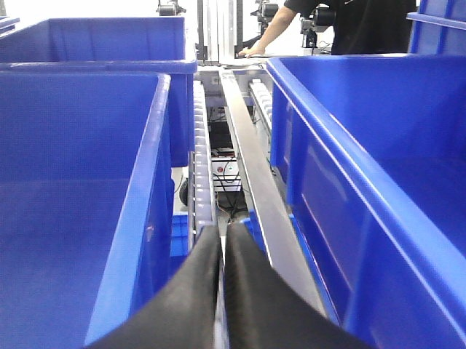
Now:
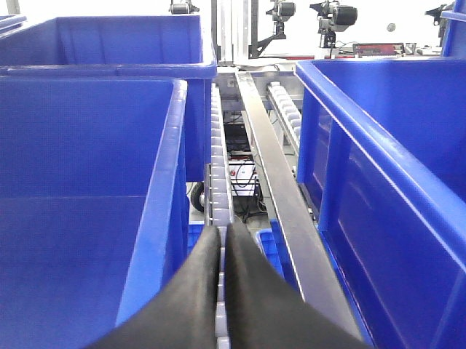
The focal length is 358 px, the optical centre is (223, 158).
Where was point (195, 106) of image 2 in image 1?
[179, 99]
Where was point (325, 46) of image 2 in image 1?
[307, 46]
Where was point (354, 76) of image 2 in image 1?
[317, 72]
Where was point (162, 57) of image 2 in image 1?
[148, 56]
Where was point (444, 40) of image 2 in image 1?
[411, 39]
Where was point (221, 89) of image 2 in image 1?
[206, 86]
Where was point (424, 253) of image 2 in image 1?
[355, 206]
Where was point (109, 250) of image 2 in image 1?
[102, 223]
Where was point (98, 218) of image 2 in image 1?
[92, 198]
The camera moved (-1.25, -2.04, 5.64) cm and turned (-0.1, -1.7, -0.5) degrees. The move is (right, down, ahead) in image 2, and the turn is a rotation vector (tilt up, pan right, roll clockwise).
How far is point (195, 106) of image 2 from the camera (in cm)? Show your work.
Same point in image 1: (179, 99)
Lens distortion: small
Without the rotation = (179, 99) rotated by (0.1, 1.7, 0.5) degrees = (190, 98)
Shift in y = 98 - 106 = -8 px, too small to triangulate
Estimated depth ≈ 45.5 cm
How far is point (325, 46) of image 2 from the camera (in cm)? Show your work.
Same point in image 1: (307, 46)
Lens distortion: small
Without the rotation = (307, 46) rotated by (0.1, 1.7, 0.5) degrees = (319, 45)
Shift in x = 319 - 325 = -6 px, too small to triangulate
Estimated depth ≈ 177.0 cm
